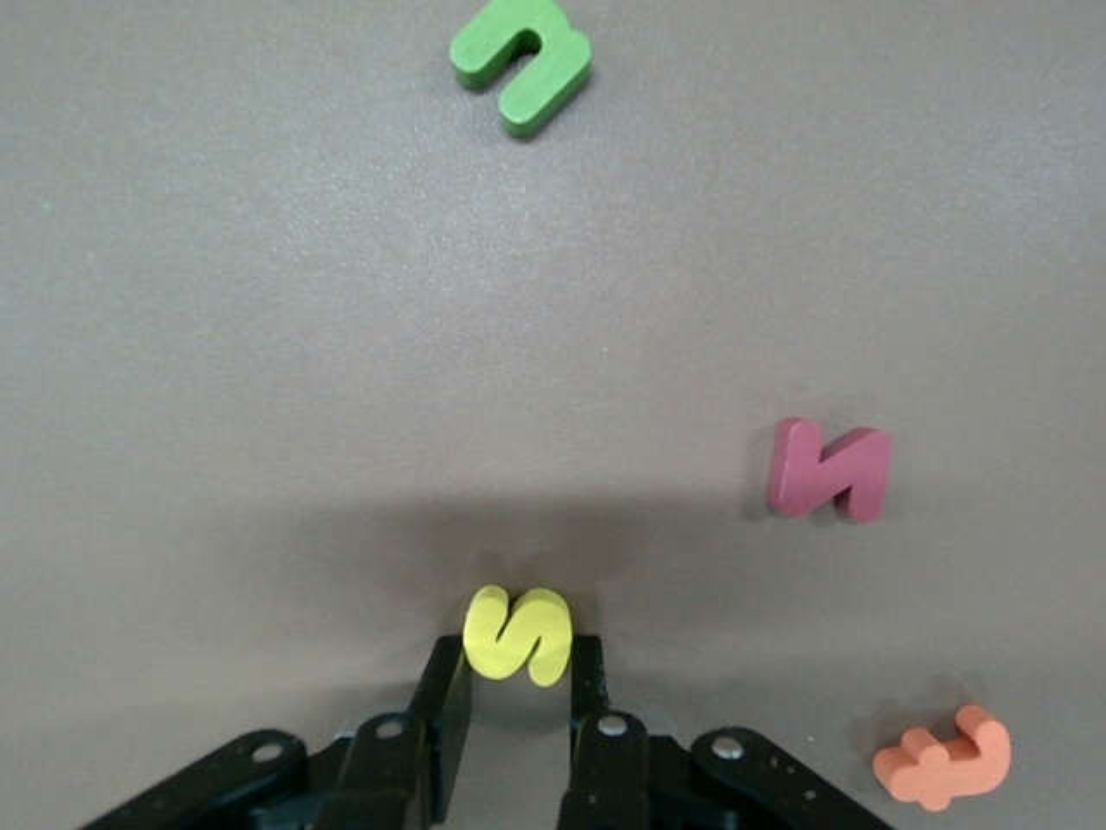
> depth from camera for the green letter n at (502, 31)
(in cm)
13.9
